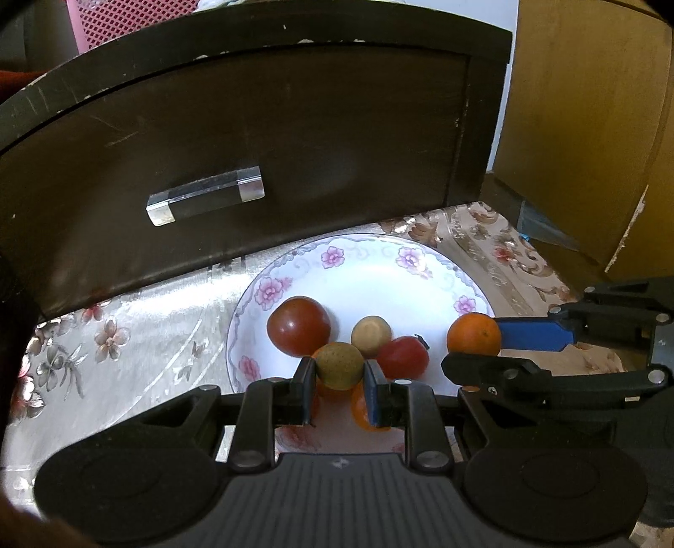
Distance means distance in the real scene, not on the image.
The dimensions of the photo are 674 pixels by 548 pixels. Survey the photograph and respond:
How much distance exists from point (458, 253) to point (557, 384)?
0.209 meters

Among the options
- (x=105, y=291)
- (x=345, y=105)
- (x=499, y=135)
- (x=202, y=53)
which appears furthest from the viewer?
(x=499, y=135)

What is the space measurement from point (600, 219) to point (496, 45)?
52.4 cm

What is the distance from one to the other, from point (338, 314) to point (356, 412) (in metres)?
0.084

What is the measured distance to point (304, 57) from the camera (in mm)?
166

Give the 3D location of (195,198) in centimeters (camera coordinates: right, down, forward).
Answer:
(-10.2, -6.6, 19.8)

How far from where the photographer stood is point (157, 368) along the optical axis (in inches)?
8.25

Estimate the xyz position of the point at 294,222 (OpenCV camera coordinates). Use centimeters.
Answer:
(-3.8, -6.0, 26.3)

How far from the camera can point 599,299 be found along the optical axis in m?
0.120

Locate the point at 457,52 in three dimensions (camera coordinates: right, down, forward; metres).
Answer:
(0.095, -0.192, 0.184)

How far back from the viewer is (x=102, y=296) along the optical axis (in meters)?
0.237

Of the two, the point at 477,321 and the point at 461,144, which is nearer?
the point at 477,321

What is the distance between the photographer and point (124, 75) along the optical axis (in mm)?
126

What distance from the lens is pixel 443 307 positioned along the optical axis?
8.90 inches

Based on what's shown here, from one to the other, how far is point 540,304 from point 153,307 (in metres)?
0.340

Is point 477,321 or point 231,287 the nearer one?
point 477,321

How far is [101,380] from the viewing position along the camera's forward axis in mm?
197

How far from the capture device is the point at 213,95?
16.6 cm

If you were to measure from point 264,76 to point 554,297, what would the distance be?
0.300 meters

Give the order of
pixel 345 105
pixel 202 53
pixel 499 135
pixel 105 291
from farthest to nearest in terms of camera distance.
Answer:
pixel 499 135 → pixel 105 291 → pixel 345 105 → pixel 202 53

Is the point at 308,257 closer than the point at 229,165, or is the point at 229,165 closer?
the point at 229,165

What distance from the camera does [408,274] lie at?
0.245 metres
